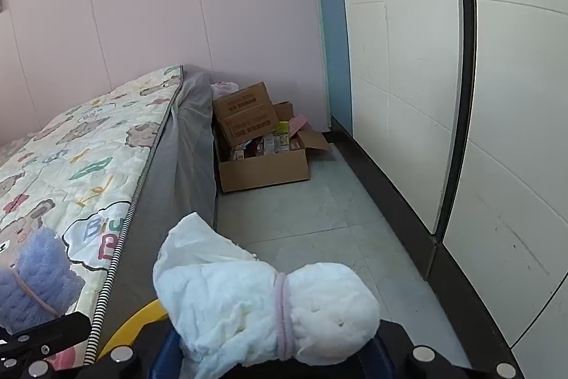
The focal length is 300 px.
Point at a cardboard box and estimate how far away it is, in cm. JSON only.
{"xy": [246, 116], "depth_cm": 139.4}
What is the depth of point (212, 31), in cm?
134.2
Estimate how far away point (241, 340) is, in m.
0.085
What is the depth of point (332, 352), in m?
0.084
